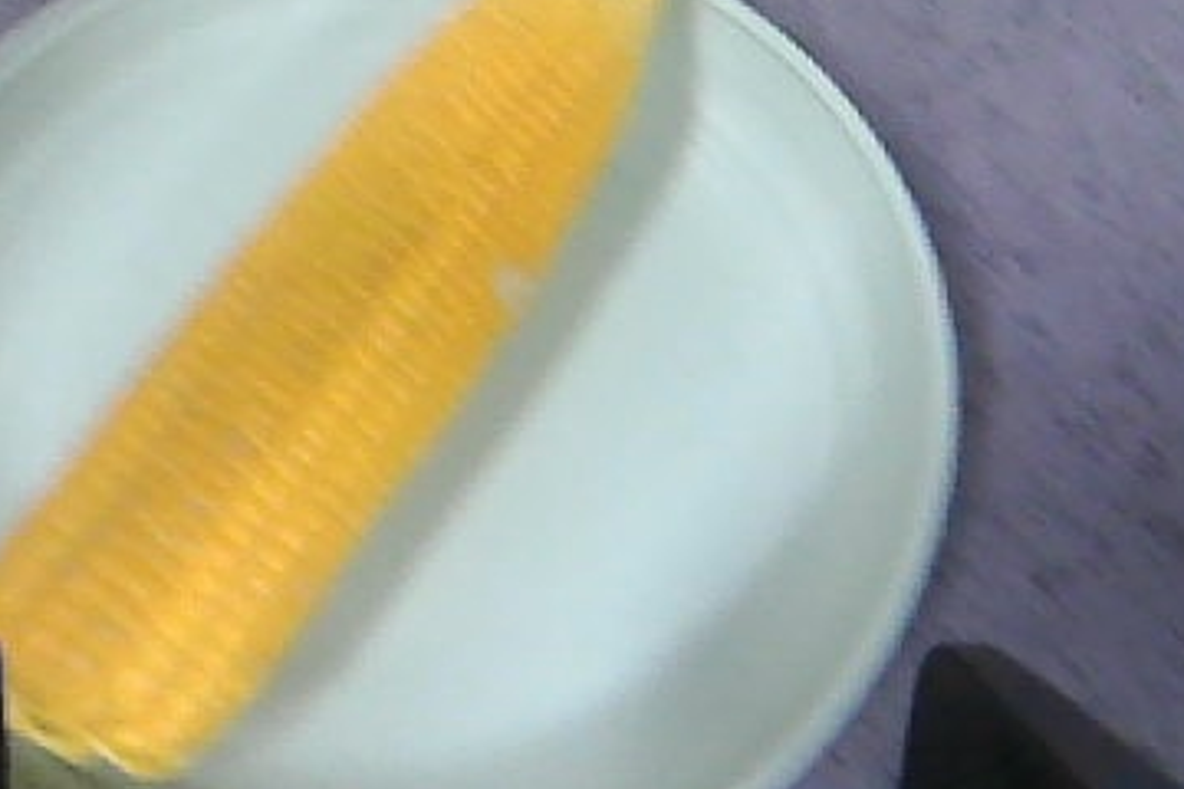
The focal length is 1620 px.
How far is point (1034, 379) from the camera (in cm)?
30.2
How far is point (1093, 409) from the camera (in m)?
0.299
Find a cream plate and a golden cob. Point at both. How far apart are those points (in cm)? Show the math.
Cream plate: at (646, 576), depth ≈ 28.4 cm
Golden cob: at (149, 593), depth ≈ 24.1 cm
Gap across the image ≈ 7.9 cm
Depth gap = 28.4 - 24.1 = 4.3 cm
Straight-line distance = √(gap across the image² + depth gap²) = √(7.9² + 4.3²) = 9.0 cm
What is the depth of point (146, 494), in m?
0.245
